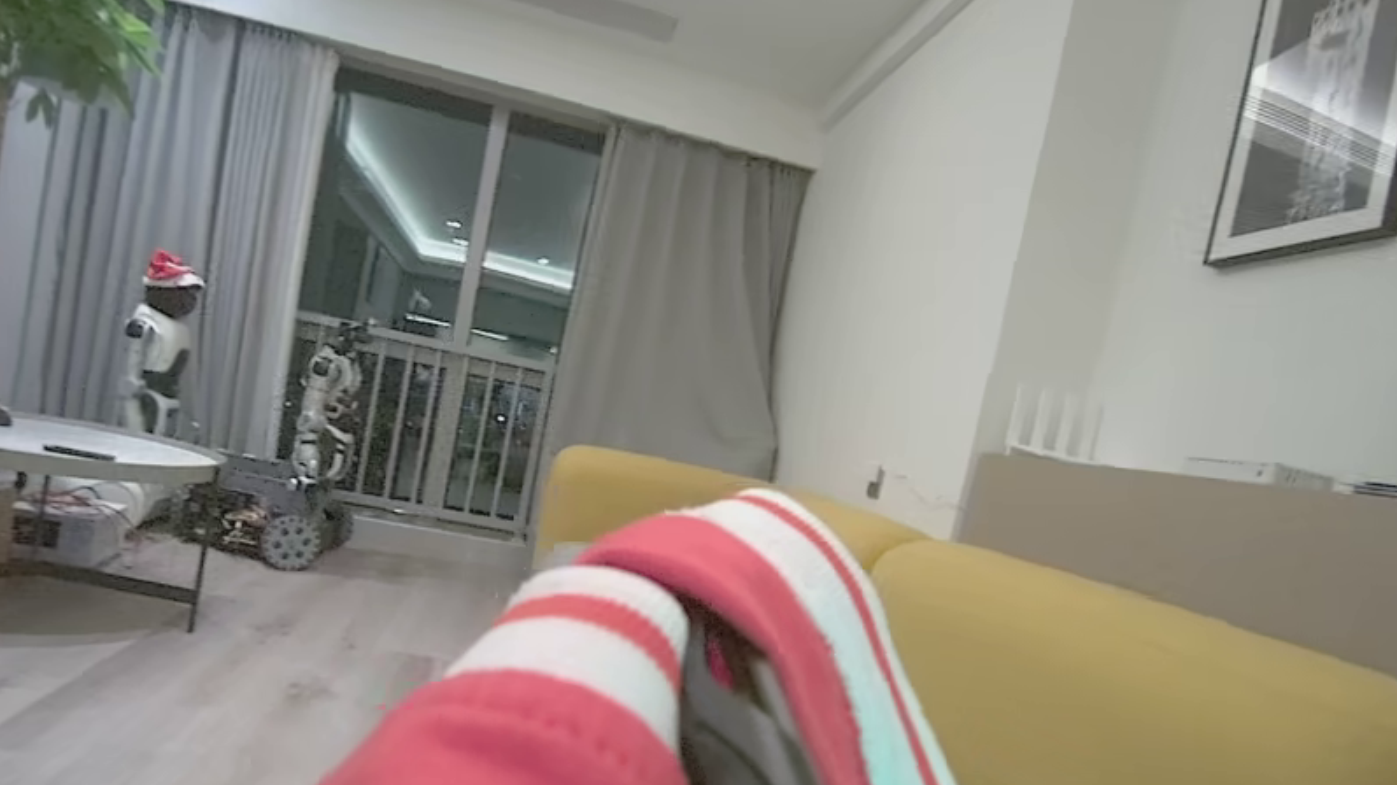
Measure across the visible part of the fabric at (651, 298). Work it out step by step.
Physical size ~ 93.0 cm
Edges: (575, 289), (777, 313)
Size in the image = sqrt((777 - 575)**2 + (313 - 289)**2) = 203 px
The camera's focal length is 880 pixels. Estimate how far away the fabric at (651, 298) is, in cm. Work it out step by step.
Depth = focal length * physical size / size in the image = 880 * 93.0 / 203 = 403.2 cm
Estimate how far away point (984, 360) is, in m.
2.246
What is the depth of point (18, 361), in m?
3.178
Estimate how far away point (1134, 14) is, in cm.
221.0
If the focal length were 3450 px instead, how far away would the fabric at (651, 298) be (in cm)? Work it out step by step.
Depth = focal length * physical size / size in the image = 3450 * 93.0 / 203 = 1580.5 cm
